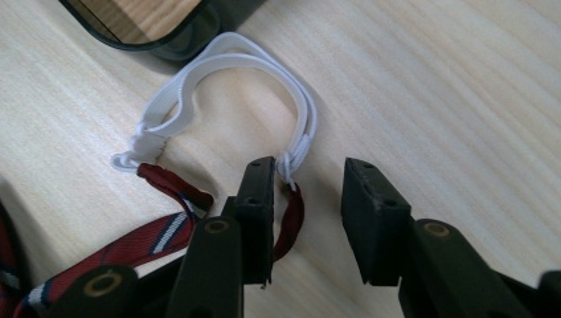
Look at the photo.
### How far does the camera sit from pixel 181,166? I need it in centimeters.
About 11.8 cm from the camera.

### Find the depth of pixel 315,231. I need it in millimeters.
I'd estimate 118 mm.

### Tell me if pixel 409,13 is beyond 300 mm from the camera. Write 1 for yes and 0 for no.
0

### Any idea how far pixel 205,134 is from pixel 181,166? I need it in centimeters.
roughly 1.6 cm

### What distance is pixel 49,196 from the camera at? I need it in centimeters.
Somewhere near 11.7 cm.

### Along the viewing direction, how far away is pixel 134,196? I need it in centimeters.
Around 11.7 cm.

